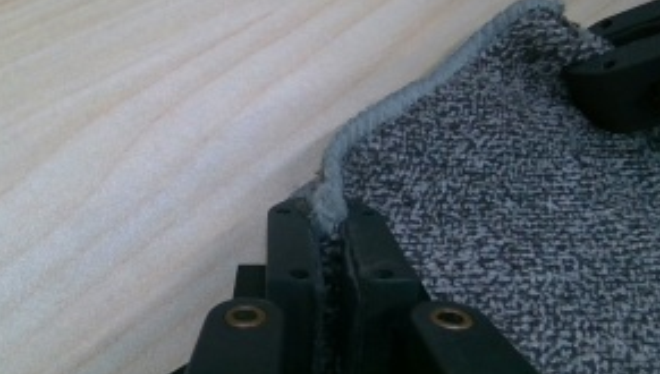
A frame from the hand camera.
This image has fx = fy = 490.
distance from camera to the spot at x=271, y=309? 6.9 cm or so.
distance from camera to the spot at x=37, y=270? 10.0 cm or so.
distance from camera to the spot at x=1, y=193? 10.6 cm or so.
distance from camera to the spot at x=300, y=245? 8.2 cm or so.
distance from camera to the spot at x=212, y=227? 11.4 cm or so.
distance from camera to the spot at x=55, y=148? 11.4 cm or so.
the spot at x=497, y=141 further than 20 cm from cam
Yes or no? No
